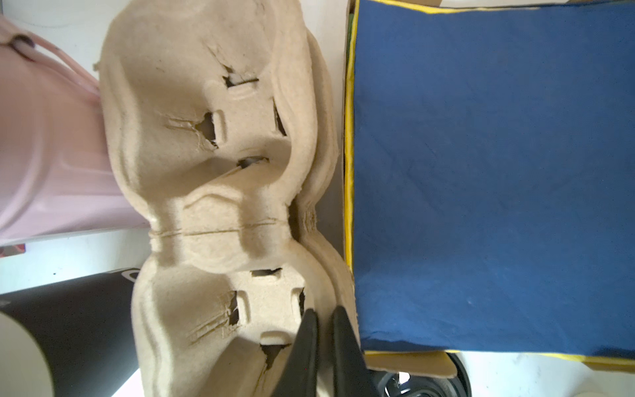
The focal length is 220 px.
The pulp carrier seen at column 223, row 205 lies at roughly 8.7 cm from the camera.
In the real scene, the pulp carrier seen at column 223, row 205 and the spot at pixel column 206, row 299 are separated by 6.7 cm, point to point.
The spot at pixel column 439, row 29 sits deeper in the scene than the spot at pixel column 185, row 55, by 3.0 cm.
